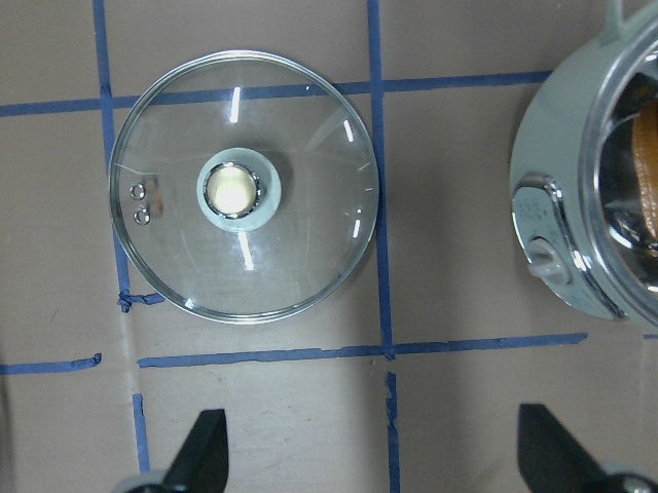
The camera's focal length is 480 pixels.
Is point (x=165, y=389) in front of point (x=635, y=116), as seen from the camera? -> Nope.
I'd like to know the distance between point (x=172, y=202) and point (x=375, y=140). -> Roughly 18.9 cm.
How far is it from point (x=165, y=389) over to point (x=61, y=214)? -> Roughly 18.6 cm.
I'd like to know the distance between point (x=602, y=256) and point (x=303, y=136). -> Roughly 25.1 cm.
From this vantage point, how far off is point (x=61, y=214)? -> Roughly 42.6 cm.
